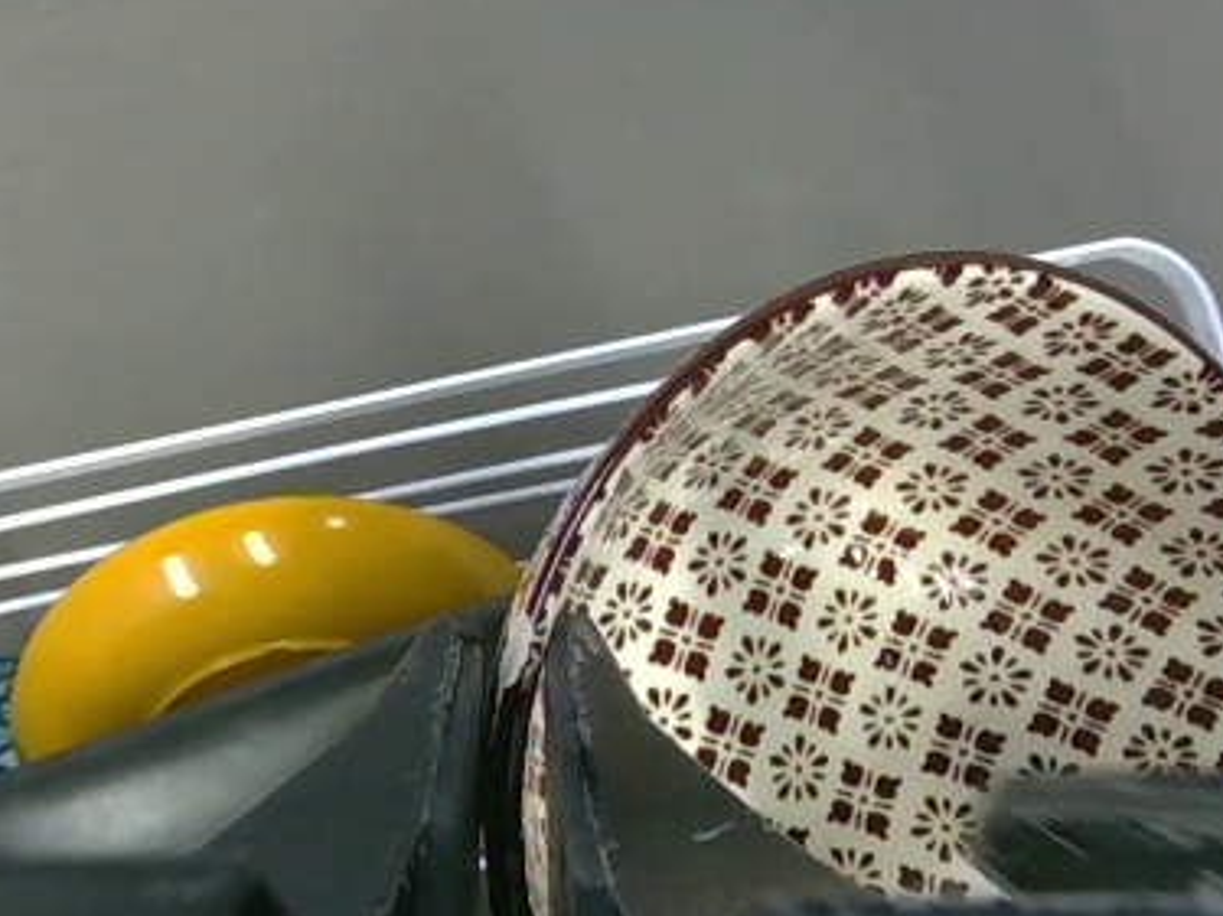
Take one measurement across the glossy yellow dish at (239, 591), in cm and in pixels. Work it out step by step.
Real size: about 11.3 cm
Edge pixels: (18, 673), (438, 521)
Size in pixels = sqrt((438 - 18)^2 + (673 - 521)^2) = 447 px
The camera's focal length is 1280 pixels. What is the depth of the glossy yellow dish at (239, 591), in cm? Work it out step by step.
Distance from the camera = focal length * real size / size in pixels = 1280 * 11.3 / 447 = 32.4 cm
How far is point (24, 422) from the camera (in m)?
0.434
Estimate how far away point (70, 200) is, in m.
0.449
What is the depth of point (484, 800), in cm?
12.4
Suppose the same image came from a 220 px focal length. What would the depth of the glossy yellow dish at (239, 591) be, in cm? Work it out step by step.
Distance from the camera = focal length * real size / size in pixels = 220 * 11.3 / 447 = 5.6 cm
